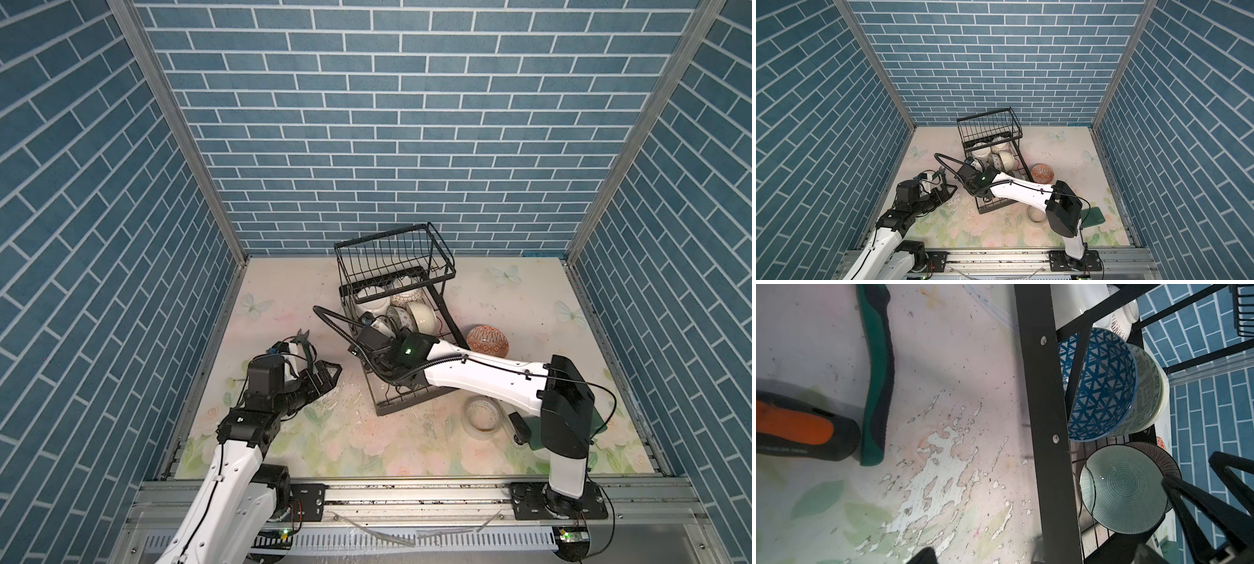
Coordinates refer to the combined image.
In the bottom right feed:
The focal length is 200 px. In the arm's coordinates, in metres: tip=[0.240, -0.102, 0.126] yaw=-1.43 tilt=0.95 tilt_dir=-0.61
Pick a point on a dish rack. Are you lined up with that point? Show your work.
Dish rack: at (1041, 371)
Spot straight below the gripper: (937, 518)
Error right in the picture: about 0.074 m
Error up in the picture: about 0.133 m
Picture right, in the arm's axes = (cos(yaw), sin(yaw)) = (cos(-1.43), sin(-1.43)) = (0.140, -0.990)
Picture up, in the arm's axes = (-sin(yaw), cos(yaw)) = (0.990, 0.140)
Move = error right * picture right + error up * picture up = 0.074 * (0.140, -0.990) + 0.133 * (0.990, 0.140) = (0.142, -0.055) m
New position = tip + move = (0.240, -0.102) + (0.142, -0.055) = (0.382, -0.157) m
Length of the move = sqrt(0.142^2 + (-0.055)^2) = 0.152 m
Lined up (within 0.02 m)? 0.152 >= 0.02, so no
